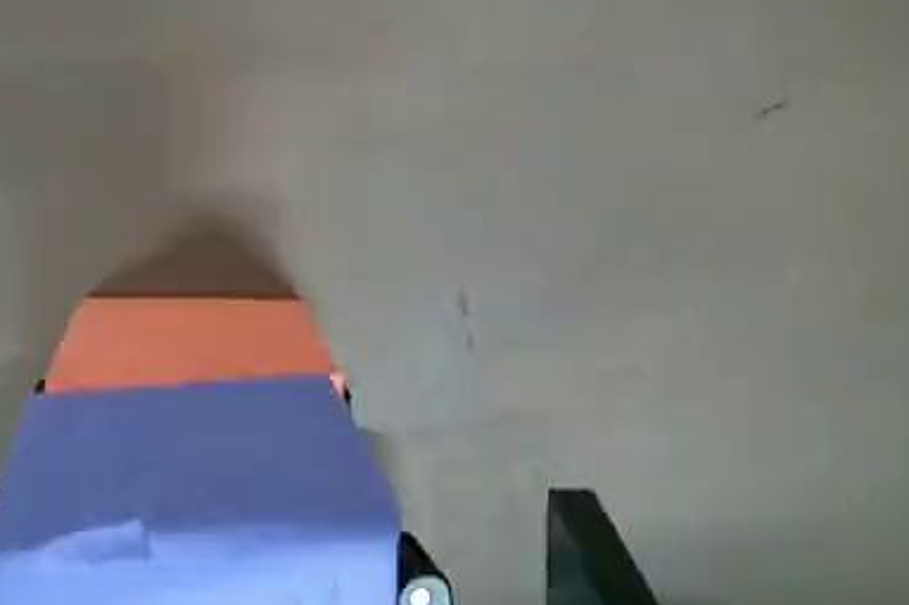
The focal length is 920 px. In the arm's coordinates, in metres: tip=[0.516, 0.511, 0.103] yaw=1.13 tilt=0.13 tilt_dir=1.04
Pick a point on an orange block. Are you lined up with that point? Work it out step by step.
Orange block: at (126, 342)
Spot straight below the gripper: (282, 496)
Error right in the image ≈ -0.030 m
Error up in the image ≈ 0.014 m
Image right, in the arm's axes = (cos(yaw), sin(yaw)) = (cos(1.13), sin(1.13)) = (0.427, 0.904)
Image up, in the arm's axes = (-sin(yaw), cos(yaw)) = (-0.904, 0.427)
Move = error right * image right + error up * image up = -0.030 * (0.427, 0.904) + 0.014 * (-0.904, 0.427) = (-0.025, -0.021) m
Goal = tip + move = (0.516, 0.511) + (-0.025, -0.021) = (0.491, 0.490) m
Distance to move = sqrt((-0.025)^2 + (-0.021)^2) = 0.033 m
Lined up (within 0.02 m)? 0.033 >= 0.02, so no
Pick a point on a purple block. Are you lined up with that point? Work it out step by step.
Purple block: at (191, 544)
Spot straight below the gripper: (282, 496)
Error right in the image ≈ -0.014 m
Error up in the image ≈ 0.013 m (measured parallel to the ground, though from here the point appears below the landing spot)
Image right, in the arm's axes = (cos(yaw), sin(yaw)) = (cos(1.13), sin(1.13)) = (0.427, 0.904)
Image up, in the arm's axes = (-sin(yaw), cos(yaw)) = (-0.904, 0.427)
Move = error right * image right + error up * image up = -0.014 * (0.427, 0.904) + 0.013 * (-0.904, 0.427) = (-0.018, -0.007) m
Goal = tip + move = (0.516, 0.511) + (-0.018, -0.007) = (0.498, 0.504) m
Distance to move = sqrt((-0.018)^2 + (-0.007)^2) = 0.019 m
Lined up (within 0.02 m)? 0.019 < 0.02, so yes
